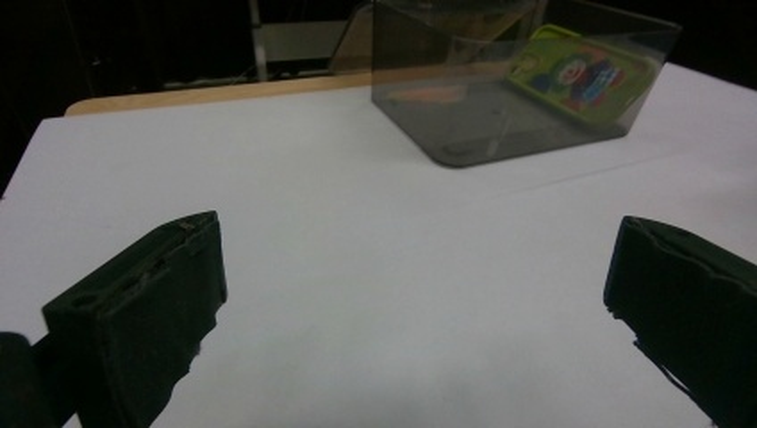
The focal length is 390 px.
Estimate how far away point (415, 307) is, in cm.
20.3
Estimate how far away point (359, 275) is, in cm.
21.9
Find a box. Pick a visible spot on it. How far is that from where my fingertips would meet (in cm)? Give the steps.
Where the fingertips would meet: pixel (411, 240), depth ~ 11.4 cm
Box: pixel (513, 77), depth ~ 27.8 cm
Forward = object depth - fingertip depth = 27.8 - 11.4 = 16.4 cm
Right of the fingertips ~ 8.7 cm
Down from the fingertips ~ -10.6 cm
Straight-line distance = sqrt(forward**2 + right**2 + down**2) = sqrt(16.4**2 + 8.7**2 + (-10.6)**2) = 21.4 cm
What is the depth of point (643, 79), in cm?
33.8
